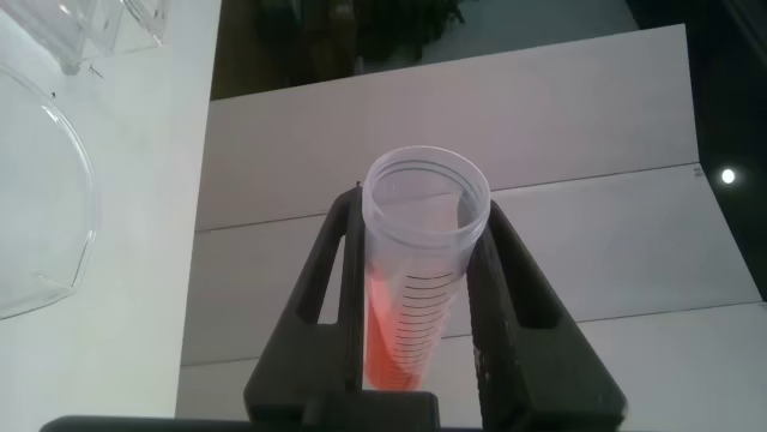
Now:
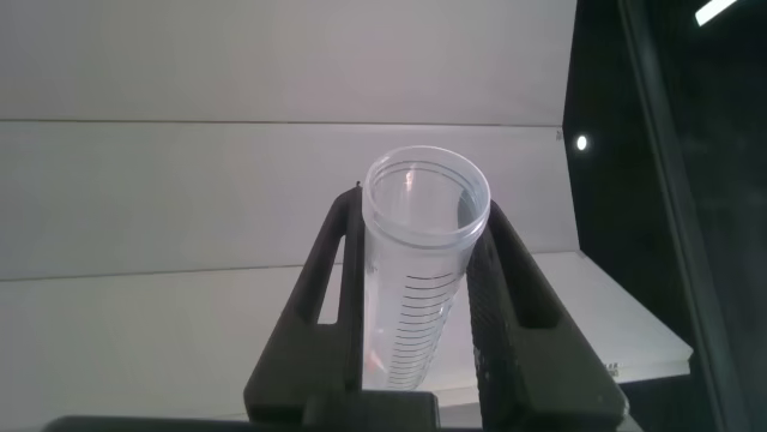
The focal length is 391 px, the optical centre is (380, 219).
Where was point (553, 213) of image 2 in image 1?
[709, 259]
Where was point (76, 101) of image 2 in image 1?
[235, 206]
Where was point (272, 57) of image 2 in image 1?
[386, 145]
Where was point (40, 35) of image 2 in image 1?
[213, 160]
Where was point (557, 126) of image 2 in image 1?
[694, 163]
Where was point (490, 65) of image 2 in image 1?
[600, 115]
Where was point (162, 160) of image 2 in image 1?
[301, 246]
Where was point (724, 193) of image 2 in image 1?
out of view
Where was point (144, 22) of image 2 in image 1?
[283, 136]
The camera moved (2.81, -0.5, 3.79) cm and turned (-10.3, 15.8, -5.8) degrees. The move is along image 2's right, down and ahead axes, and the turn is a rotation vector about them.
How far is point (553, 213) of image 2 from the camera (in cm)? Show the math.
In image 1: (709, 259)
Lens distortion: small
Corrected for the turn = (709, 259) rotated by (10.3, -15.8, 5.8) degrees = (553, 210)
Parallax in y = 210 - 213 = -3 px, too small to triangulate
Estimated depth: about 124.7 cm
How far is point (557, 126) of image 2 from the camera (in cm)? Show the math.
In image 1: (694, 163)
Lens distortion: small
Corrected for the turn = (694, 163) rotated by (10.3, -15.8, 5.8) degrees = (559, 127)
Parallax in x = 559 - 557 = 2 px, too small to triangulate
Estimated depth: about 121.1 cm
